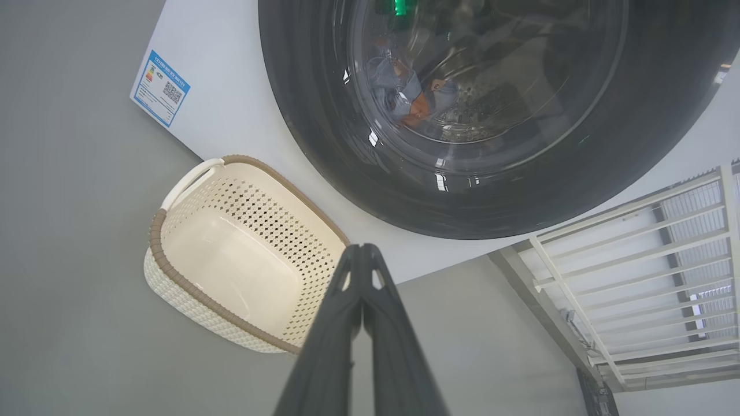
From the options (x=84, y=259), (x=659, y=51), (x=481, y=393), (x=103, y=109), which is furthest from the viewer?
(x=481, y=393)

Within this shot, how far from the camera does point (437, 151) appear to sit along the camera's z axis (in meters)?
0.431

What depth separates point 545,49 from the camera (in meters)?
0.321

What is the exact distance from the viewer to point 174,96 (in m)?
0.415

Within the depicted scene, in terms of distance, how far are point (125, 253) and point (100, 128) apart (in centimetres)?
19.3

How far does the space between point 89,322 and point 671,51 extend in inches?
26.04

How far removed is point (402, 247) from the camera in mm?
528

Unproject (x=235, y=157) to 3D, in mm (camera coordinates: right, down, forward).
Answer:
(-194, -62, 414)

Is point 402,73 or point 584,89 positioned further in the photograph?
point 402,73

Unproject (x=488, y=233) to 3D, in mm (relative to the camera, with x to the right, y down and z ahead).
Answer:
(173, 48, 413)

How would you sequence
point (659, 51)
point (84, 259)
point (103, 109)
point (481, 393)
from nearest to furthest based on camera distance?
point (659, 51), point (84, 259), point (103, 109), point (481, 393)

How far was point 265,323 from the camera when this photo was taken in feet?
1.537

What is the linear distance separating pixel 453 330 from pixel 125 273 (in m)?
0.864

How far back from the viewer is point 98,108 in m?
0.412

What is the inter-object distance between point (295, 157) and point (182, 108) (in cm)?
18.3

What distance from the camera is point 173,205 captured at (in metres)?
0.334

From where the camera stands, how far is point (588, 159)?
33.3 centimetres

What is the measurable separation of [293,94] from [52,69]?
0.368 metres

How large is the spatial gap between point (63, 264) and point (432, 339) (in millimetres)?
791

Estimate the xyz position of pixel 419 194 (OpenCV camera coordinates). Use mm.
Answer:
(72, -8, 411)

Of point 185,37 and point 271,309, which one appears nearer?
point 185,37

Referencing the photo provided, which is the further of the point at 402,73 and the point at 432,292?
the point at 432,292

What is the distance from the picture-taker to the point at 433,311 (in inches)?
34.26
